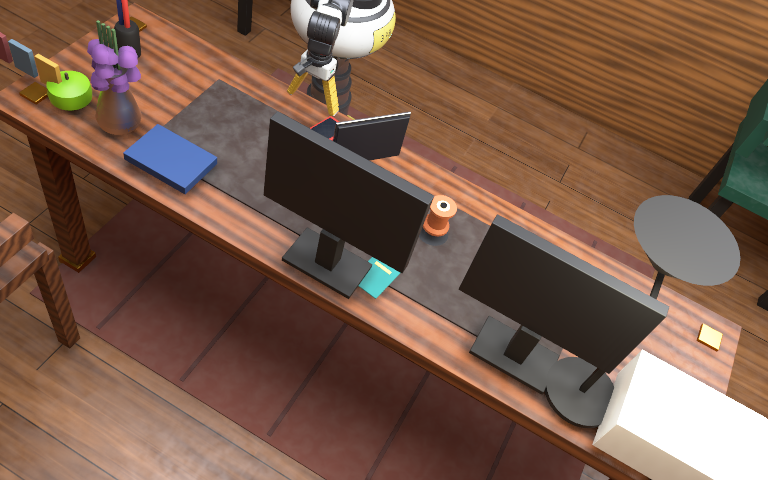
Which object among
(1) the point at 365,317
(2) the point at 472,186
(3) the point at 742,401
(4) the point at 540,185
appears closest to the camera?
(1) the point at 365,317

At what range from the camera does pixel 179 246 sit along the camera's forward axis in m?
2.695

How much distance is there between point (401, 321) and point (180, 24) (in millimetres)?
2337

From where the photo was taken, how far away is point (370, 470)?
2325 millimetres

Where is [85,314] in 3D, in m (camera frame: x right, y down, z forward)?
(-1.035, 0.258, 2.465)

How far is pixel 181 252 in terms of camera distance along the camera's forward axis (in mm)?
2688

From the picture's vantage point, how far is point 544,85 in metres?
3.609

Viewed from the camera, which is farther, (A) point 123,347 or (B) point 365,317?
(A) point 123,347

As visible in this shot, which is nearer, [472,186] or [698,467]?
[698,467]

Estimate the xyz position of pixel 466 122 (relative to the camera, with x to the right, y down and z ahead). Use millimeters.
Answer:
(399, -568, 3435)

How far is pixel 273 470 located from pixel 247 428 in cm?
16.3

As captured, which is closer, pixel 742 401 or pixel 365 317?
pixel 365 317

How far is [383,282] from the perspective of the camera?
182.6 cm

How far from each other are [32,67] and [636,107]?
265.5 cm

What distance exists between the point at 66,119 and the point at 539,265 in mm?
1350

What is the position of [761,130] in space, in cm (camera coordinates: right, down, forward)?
(139.0, -40.3, 261.7)

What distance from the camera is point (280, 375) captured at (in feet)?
8.100

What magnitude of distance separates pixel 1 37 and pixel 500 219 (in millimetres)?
1433

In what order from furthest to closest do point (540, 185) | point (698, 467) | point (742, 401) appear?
point (540, 185), point (742, 401), point (698, 467)

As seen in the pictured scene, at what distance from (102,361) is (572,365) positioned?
1547 millimetres

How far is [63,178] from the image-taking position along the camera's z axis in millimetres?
2209

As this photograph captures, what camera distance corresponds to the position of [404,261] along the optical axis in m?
1.629

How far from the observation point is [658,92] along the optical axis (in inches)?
131.35
